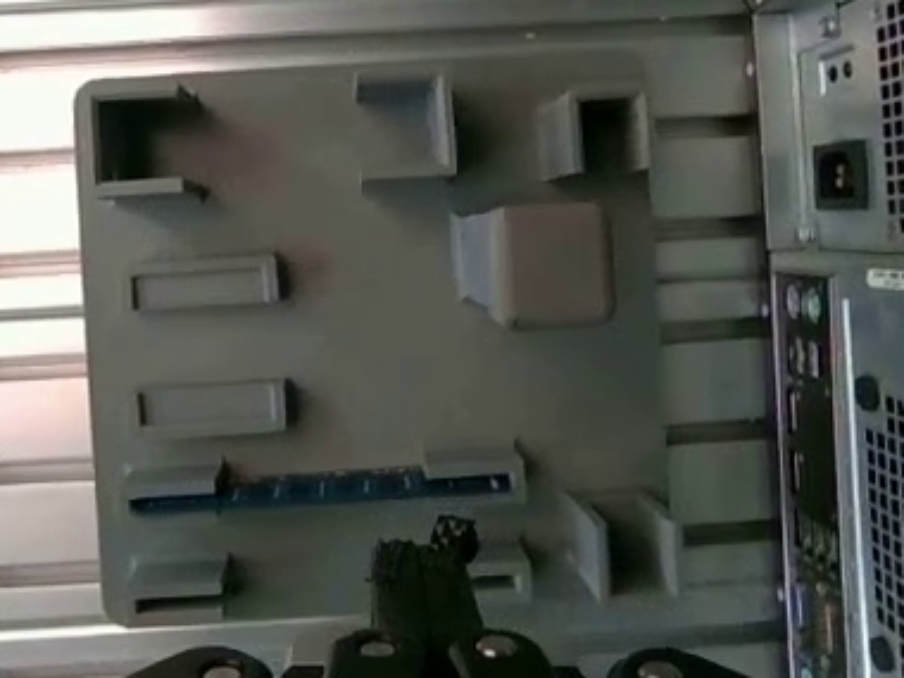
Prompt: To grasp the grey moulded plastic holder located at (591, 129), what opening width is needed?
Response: 4.2 cm

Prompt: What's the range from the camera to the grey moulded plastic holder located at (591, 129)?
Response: 34.7 cm

